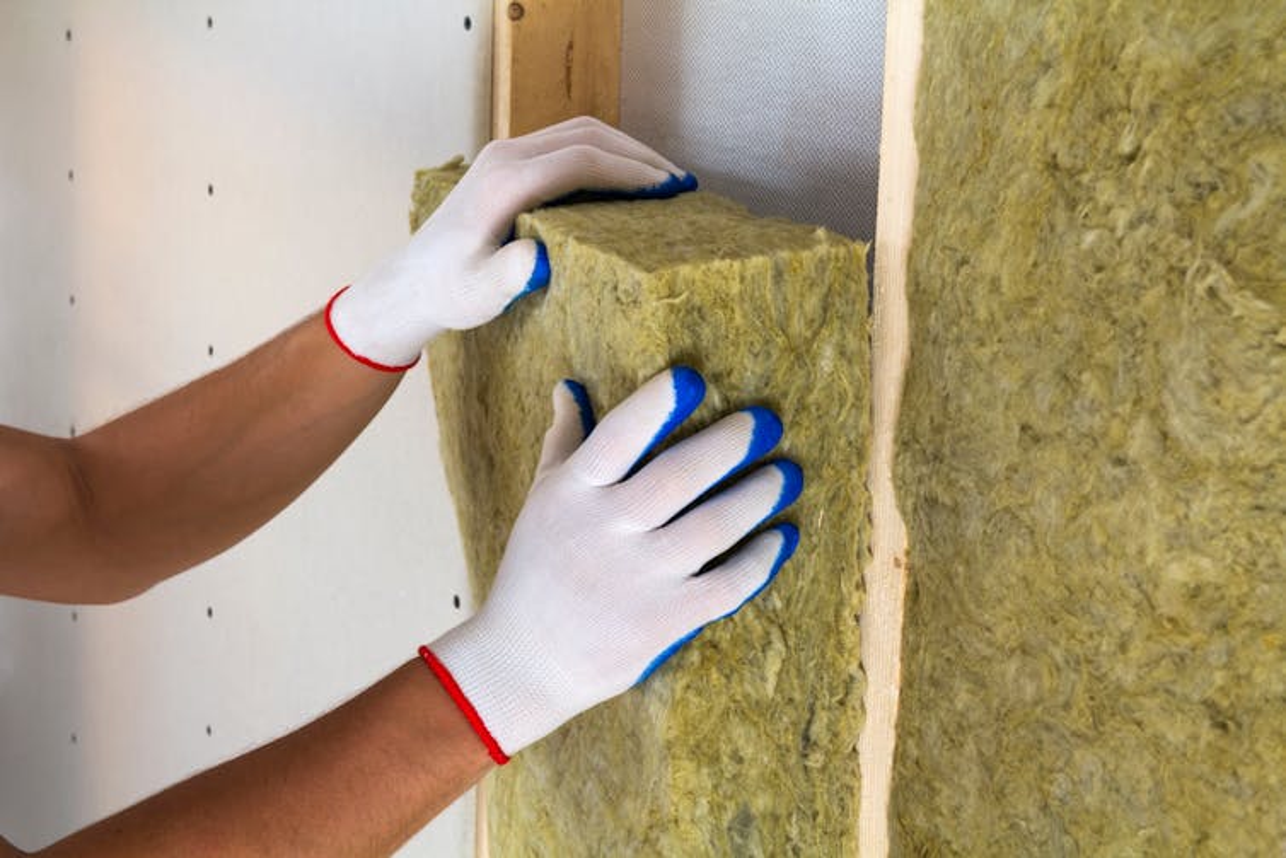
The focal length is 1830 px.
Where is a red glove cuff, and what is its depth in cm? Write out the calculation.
Pixel: (464, 705)
Opposite edges: (422, 647), (503, 763)
Apparent size = √((503 - 422)² + (763 - 647)²) = 141 px
Real size ≈ 7.8 cm
Depth = focal length · real size / apparent size = 1830 · 7.8 / 141 = 101.2 cm
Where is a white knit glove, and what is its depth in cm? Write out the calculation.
Pixel: (618, 558)
Opposite edges: (471, 722), (754, 408)
Apparent size = √((754 - 471)² + (722 - 408)²) = 423 px
Real size ≈ 22.5 cm
Depth = focal length · real size / apparent size = 1830 · 22.5 / 423 = 97.3 cm
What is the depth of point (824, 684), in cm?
104.3
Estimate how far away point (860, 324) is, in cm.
99.8
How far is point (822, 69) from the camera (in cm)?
116.5
